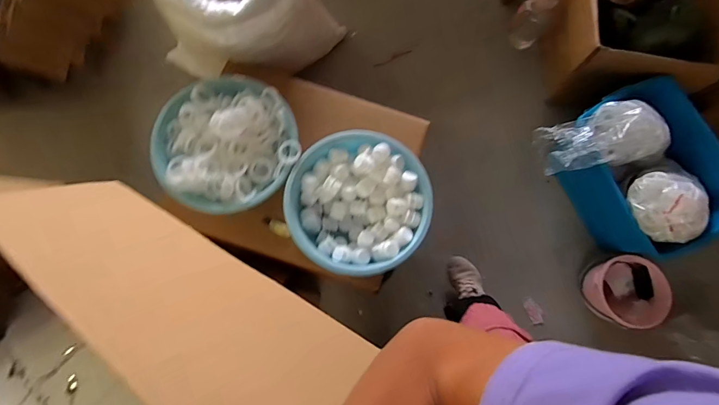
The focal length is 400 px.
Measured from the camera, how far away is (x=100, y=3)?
1.085 meters

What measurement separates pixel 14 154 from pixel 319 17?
1.129 m

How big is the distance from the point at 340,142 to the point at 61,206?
0.612 metres

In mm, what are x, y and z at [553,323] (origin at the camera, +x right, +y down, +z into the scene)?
(662, 411, 1356)

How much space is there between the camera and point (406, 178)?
1.025 metres

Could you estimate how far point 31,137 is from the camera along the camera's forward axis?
4.439 ft

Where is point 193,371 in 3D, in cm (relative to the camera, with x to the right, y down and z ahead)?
(-17.0, 17.3, 40.8)

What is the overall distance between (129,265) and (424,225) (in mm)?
690

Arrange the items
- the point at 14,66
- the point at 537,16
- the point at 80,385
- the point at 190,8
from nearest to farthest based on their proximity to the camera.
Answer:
the point at 80,385 → the point at 190,8 → the point at 14,66 → the point at 537,16

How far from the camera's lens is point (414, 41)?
1.991m

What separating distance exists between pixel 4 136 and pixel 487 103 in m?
1.940

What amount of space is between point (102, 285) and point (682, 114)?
1691 mm

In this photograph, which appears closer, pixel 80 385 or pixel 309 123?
pixel 80 385

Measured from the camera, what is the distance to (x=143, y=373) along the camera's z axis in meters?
0.382

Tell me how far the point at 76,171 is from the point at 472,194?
1.810 meters

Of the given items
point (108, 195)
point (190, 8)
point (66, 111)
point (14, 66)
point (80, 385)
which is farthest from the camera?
point (66, 111)

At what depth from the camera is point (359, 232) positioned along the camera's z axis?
106.0 centimetres

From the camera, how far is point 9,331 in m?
0.602

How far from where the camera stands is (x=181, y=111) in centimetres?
100.5

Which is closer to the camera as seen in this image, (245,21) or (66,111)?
(245,21)

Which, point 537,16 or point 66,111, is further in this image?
point 537,16

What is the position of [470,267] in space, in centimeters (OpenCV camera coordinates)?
(35.9, 21.0, 128.1)

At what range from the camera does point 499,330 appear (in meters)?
0.813
